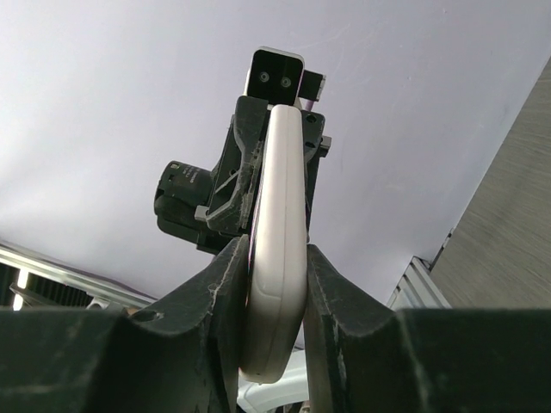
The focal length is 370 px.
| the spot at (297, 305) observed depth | 4.2 inches |
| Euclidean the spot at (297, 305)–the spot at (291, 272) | 0.4 inches |
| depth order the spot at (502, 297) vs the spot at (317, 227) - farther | the spot at (317, 227) |
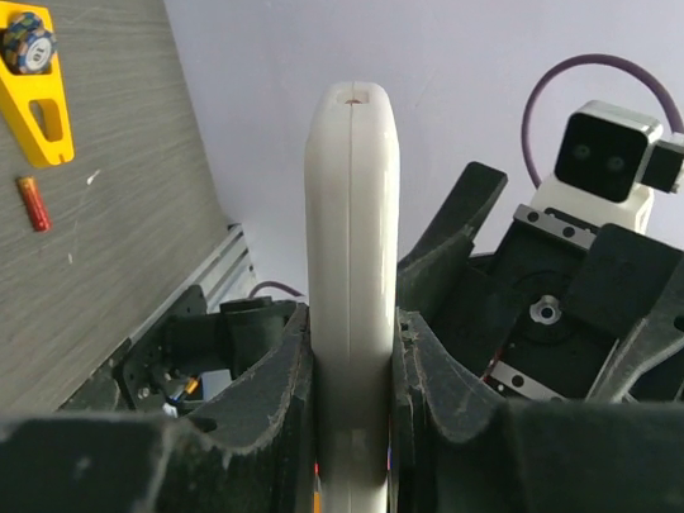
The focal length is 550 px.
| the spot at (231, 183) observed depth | 33.3 inches |
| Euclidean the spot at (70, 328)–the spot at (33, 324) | 1.6 inches |
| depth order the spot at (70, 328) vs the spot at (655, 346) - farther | the spot at (70, 328) |
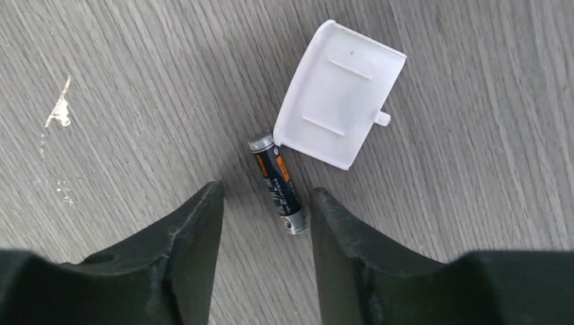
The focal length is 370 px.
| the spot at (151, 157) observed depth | 5.9 inches |
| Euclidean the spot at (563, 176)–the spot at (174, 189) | 6.3 inches |
